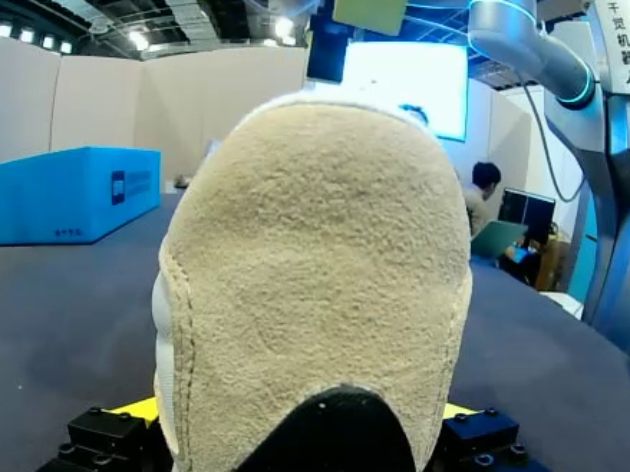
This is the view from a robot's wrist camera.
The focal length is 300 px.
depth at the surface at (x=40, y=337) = 13.7 cm.
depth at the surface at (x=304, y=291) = 5.6 cm.
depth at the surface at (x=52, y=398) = 9.5 cm.
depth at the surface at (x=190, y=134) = 231.5 cm.
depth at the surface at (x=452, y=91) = 160.9 cm.
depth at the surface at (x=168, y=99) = 224.0 cm.
